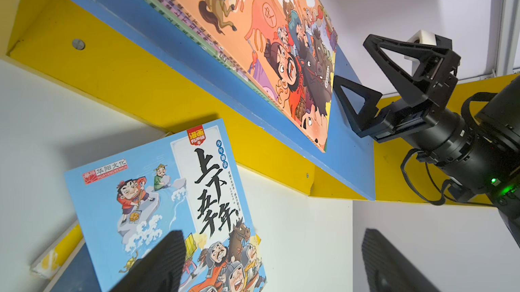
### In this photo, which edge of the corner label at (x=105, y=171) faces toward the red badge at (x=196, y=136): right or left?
Right.

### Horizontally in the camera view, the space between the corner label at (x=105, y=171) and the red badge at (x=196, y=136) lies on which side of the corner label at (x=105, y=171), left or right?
Right.

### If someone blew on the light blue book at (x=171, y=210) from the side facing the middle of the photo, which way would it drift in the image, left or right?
Left.

